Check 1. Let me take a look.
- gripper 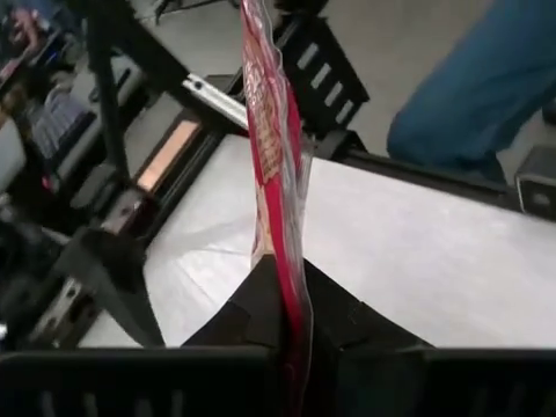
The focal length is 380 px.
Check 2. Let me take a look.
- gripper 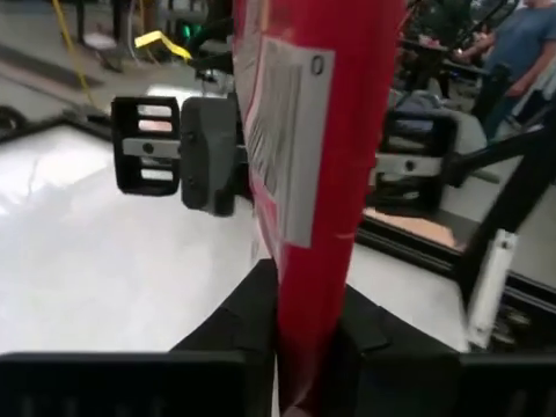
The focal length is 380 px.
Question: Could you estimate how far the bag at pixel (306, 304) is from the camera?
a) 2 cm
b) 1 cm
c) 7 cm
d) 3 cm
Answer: c) 7 cm

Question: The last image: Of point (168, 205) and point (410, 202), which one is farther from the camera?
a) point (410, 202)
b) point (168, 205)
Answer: b) point (168, 205)

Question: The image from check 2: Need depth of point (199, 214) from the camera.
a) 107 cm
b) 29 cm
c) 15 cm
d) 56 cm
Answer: d) 56 cm

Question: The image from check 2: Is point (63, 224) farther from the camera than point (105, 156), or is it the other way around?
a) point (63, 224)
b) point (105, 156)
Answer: b) point (105, 156)

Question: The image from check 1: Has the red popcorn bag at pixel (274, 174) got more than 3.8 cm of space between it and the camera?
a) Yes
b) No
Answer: a) Yes

